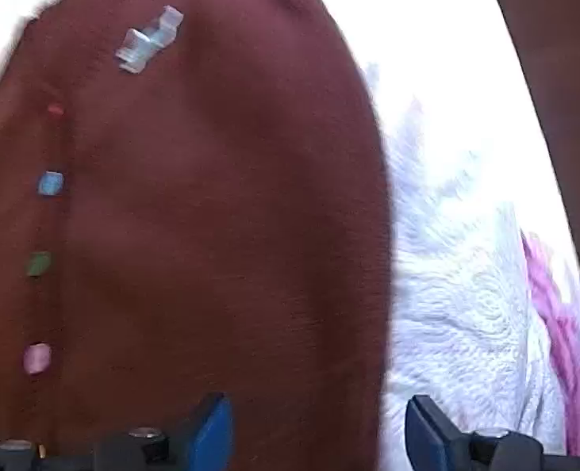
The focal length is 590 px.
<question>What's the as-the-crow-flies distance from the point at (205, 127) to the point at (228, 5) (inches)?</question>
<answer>approximately 3.3 in</answer>
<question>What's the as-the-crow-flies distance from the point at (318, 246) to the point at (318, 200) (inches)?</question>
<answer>approximately 0.8 in</answer>
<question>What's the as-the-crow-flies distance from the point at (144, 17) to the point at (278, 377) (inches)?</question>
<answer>approximately 11.8 in</answer>
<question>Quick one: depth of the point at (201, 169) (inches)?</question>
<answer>approximately 12.3 in</answer>
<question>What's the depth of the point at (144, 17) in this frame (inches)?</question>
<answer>approximately 16.2 in</answer>
